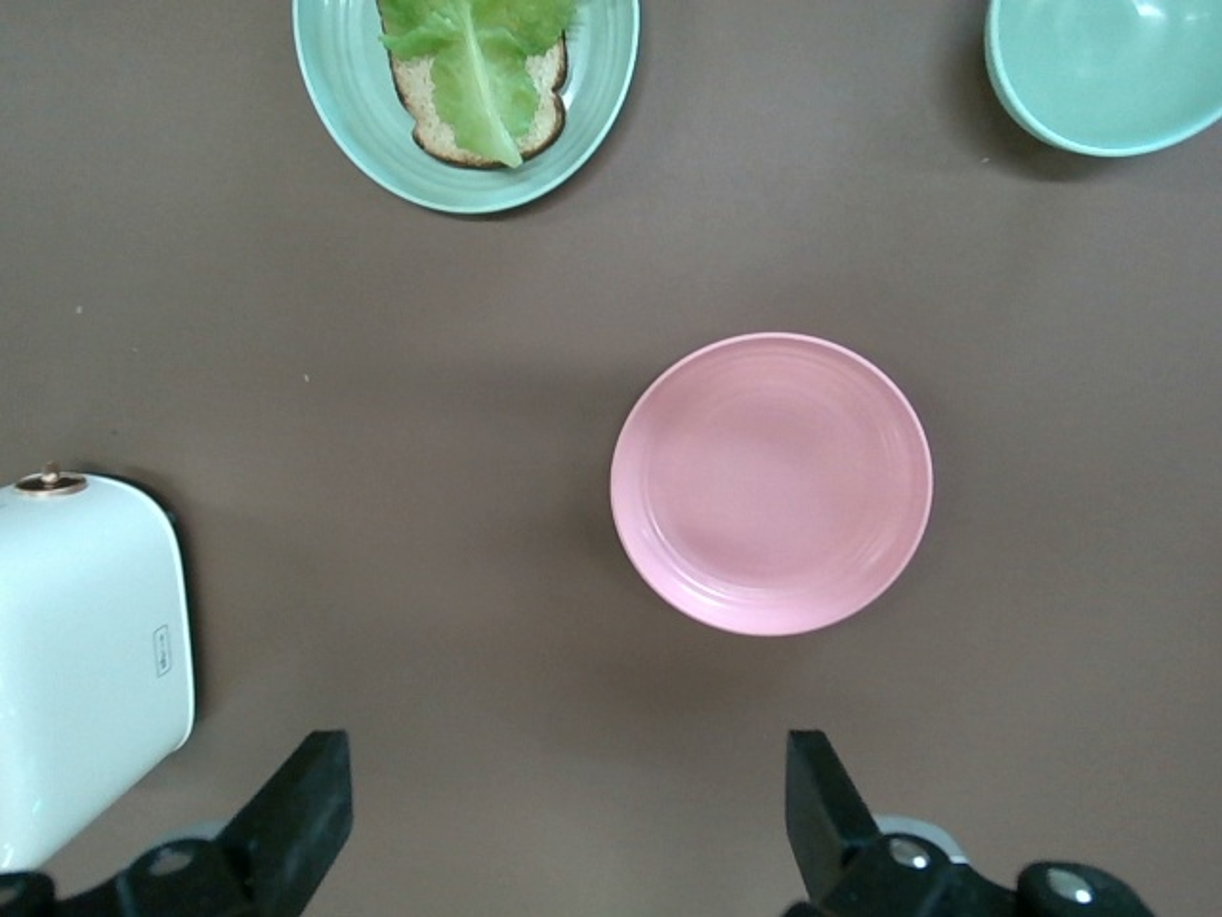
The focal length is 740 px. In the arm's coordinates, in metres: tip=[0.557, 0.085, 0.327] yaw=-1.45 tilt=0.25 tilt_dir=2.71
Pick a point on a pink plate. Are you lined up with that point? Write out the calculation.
Pink plate: pixel (774, 469)
Spot straight below the gripper: (667, 411)
Offset right in the image ≈ 0.069 m
Offset up in the image ≈ -0.039 m
Image right, in the arm's axes = (cos(yaw), sin(yaw)) = (cos(-1.45), sin(-1.45)) = (0.121, -0.993)
Image up, in the arm's axes = (-sin(yaw), cos(yaw)) = (0.993, 0.121)
Move = offset right × image right + offset up × image up = 0.069 × (0.121, -0.993) + (-0.039) × (0.993, 0.121) = (-0.030, -0.073) m
Target = tip + move = (0.557, 0.085) + (-0.030, -0.073) = (0.527, 0.012) m
Distance to move = √((-0.030)² + (-0.073)²) = 0.079 m
Lined up (within 0.02 m)? 0.079 ≥ 0.02, so no
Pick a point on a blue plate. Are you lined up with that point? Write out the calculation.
Blue plate: pixel (340, 56)
Spot straight below the gripper: (667, 411)
Offset right in the image ≈ -0.193 m
Offset up in the image ≈ 0.215 m
Image right, in the arm's axes = (cos(yaw), sin(yaw)) = (cos(-1.45), sin(-1.45)) = (0.121, -0.993)
Image up, in the arm's axes = (-sin(yaw), cos(yaw)) = (0.993, 0.121)
Move = offset right × image right + offset up × image up = -0.193 × (0.121, -0.993) + 0.215 × (0.993, 0.121) = (0.190, 0.218) m
Target = tip + move = (0.557, 0.085) + (0.190, 0.218) = (0.747, 0.303) m
Distance to move = √(0.190² + 0.218²) = 0.289 m
Lined up (within 0.02 m)? 0.289 ≥ 0.02, so no
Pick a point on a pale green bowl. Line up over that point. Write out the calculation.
Pale green bowl: pixel (1104, 77)
Spot straight below the gripper: (667, 411)
Offset right in the image ≈ 0.230 m
Offset up in the image ≈ 0.183 m
Image right, in the arm's axes = (cos(yaw), sin(yaw)) = (cos(-1.45), sin(-1.45)) = (0.121, -0.993)
Image up, in the arm's axes = (-sin(yaw), cos(yaw)) = (0.993, 0.121)
Move = offset right × image right + offset up × image up = 0.230 × (0.121, -0.993) + 0.183 × (0.993, 0.121) = (0.210, -0.206) m
Target = tip + move = (0.557, 0.085) + (0.210, -0.206) = (0.767, -0.121) m
Distance to move = √(0.210² + (-0.206)²) = 0.294 m
Lined up before moving (within 0.02 m)? 0.294 ≥ 0.02, so no
